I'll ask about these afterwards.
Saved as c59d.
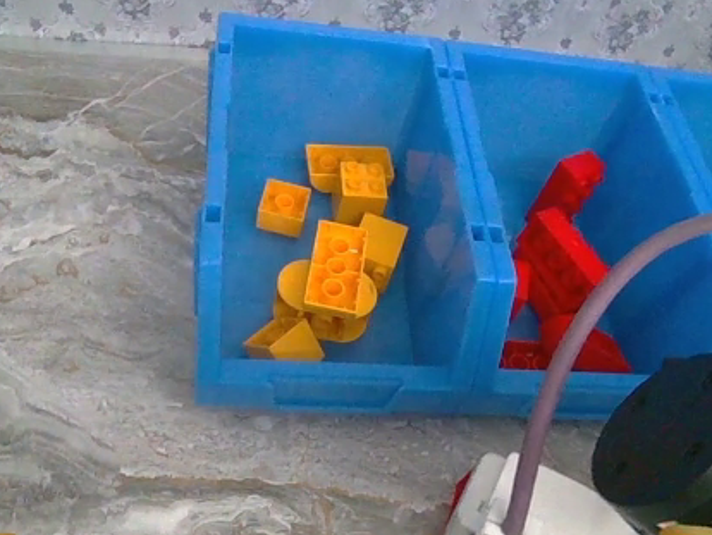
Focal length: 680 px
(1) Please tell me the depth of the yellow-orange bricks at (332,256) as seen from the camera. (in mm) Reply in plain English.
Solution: The range from the camera to the yellow-orange bricks at (332,256) is 416mm.
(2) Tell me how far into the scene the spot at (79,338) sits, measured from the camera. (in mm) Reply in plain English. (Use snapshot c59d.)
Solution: The spot at (79,338) appears at a camera distance of 409mm.
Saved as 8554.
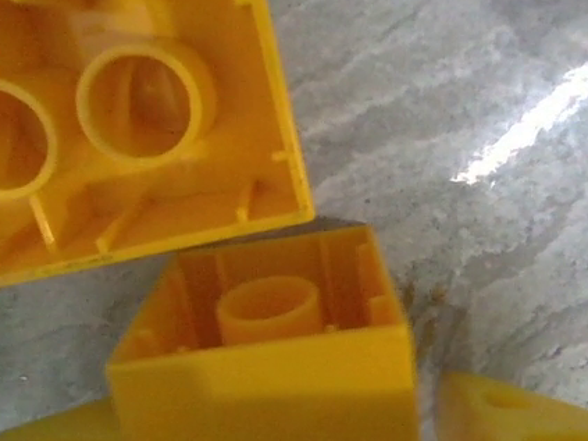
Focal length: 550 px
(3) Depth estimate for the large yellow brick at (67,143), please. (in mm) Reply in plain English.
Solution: The large yellow brick at (67,143) has a depth from the camera of 62mm.
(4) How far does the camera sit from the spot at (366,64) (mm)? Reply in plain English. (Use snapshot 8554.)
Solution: From the lens, the spot at (366,64) is about 77mm away.
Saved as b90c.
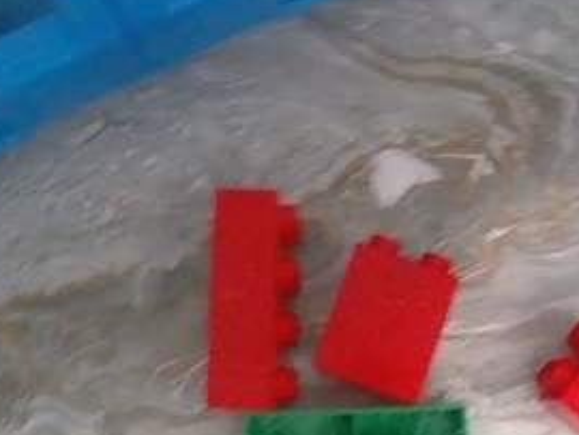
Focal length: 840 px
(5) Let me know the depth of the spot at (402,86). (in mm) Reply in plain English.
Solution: The distance between the lens and the spot at (402,86) is 283mm.
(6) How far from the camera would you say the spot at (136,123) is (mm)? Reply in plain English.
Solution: The picture puts the spot at (136,123) at a depth of 289mm.
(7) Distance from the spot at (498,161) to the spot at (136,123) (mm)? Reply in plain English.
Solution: The Euclidean distance from the spot at (136,123) to the spot at (498,161) measures 122mm.
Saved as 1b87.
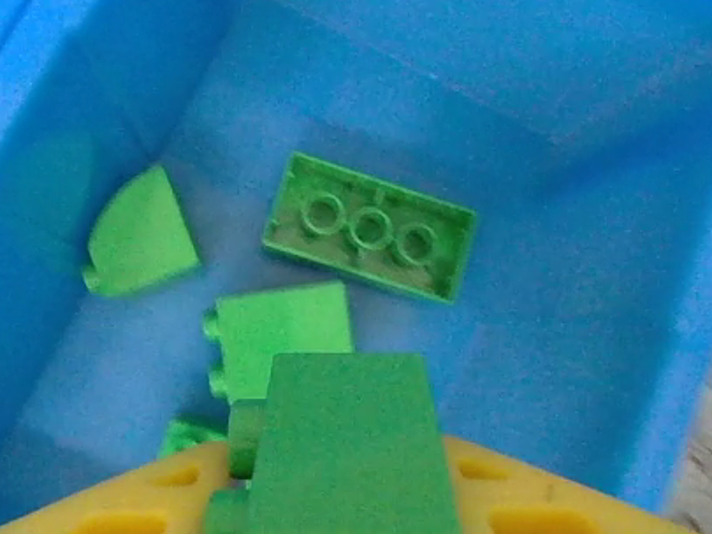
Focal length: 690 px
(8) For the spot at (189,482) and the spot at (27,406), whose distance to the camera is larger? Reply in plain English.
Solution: Of the two, the spot at (189,482) and the spot at (27,406), the farther is the spot at (27,406).
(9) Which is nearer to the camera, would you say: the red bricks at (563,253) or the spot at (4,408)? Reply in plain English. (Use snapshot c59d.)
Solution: Out of the red bricks at (563,253) and the spot at (4,408), closest to the camera is the spot at (4,408).
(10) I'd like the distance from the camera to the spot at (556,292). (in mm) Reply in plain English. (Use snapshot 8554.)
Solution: From where the picture was taken, the spot at (556,292) is about 88mm away.
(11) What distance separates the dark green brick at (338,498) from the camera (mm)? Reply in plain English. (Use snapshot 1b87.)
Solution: The dark green brick at (338,498) sits 67mm from the camera.
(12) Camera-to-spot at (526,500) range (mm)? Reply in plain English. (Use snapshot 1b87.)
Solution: The spot at (526,500) lies at roughly 76mm from the camera.
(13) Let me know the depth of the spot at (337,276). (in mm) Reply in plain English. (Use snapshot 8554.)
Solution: Relative to the camera, the spot at (337,276) sits at a depth of 81mm.
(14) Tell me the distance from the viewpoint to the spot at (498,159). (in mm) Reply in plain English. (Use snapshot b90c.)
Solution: The range from the camera to the spot at (498,159) is 274mm.
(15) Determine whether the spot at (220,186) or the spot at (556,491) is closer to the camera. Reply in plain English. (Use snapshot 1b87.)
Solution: Comparing how far the spot at (220,186) and the spot at (556,491) are from the camera, the nearer is the spot at (556,491).
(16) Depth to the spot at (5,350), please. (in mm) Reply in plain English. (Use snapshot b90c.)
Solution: From the lens, the spot at (5,350) is about 276mm away.
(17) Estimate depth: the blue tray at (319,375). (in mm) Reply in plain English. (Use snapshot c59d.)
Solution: Looking through the camera, the blue tray at (319,375) is about 362mm away.
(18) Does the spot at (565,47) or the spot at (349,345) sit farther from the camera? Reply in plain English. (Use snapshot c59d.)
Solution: Between the spot at (349,345) and the spot at (565,47), the one that lies farther from the camera is the spot at (565,47).
